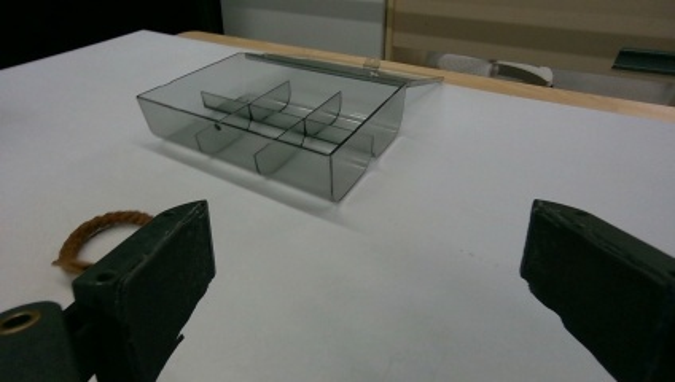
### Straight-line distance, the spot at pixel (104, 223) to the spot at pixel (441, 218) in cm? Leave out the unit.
21.3

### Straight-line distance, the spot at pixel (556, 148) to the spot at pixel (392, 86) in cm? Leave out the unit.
14.3

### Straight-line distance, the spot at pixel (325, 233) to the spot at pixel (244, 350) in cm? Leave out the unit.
8.1

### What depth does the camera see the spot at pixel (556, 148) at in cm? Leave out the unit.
28.0

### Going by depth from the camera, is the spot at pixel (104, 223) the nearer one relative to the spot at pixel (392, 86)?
yes

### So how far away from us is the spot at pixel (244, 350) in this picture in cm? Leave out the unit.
15.6

